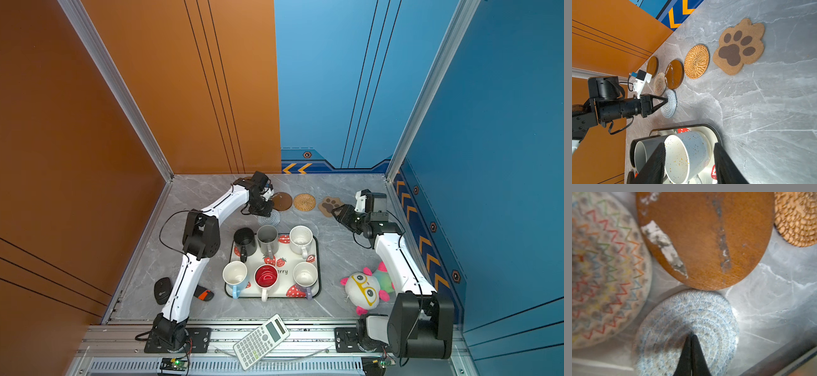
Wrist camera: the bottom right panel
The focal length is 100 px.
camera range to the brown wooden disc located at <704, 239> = 77 mm
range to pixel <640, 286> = 76 mm
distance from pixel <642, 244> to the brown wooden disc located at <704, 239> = 45 mm
